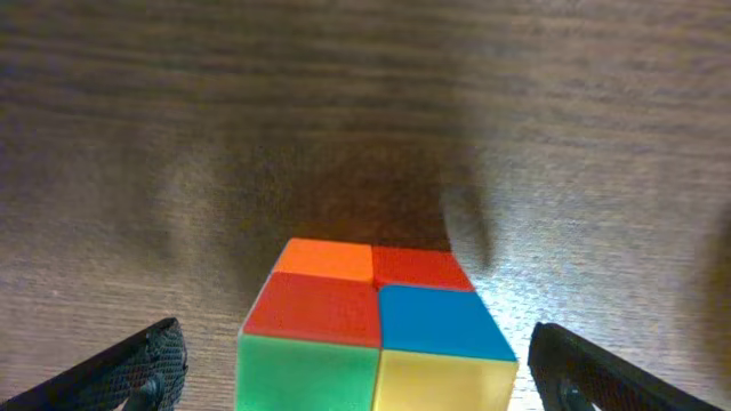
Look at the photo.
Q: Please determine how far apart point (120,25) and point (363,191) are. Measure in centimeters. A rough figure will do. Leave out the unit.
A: 8
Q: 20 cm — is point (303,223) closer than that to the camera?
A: yes
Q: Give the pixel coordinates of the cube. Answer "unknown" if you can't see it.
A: (377,341)
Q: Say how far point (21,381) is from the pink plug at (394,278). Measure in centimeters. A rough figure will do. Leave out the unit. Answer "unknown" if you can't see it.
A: unknown
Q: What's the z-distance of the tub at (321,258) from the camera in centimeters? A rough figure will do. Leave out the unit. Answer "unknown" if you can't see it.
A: unknown
